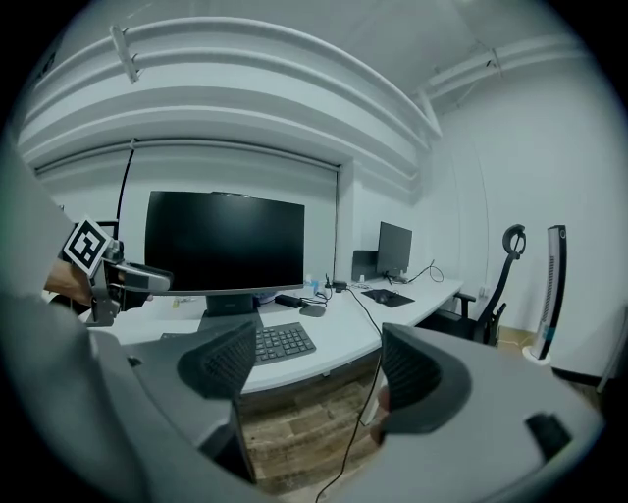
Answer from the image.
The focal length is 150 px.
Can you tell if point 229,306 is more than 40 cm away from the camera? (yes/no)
yes

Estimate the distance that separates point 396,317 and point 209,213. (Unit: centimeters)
79.1

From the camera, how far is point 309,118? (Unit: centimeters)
91.2

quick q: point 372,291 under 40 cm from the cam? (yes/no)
no

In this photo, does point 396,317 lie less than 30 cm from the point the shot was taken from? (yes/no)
no

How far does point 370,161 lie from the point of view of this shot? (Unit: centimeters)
125.9

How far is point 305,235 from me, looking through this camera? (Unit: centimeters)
121.2

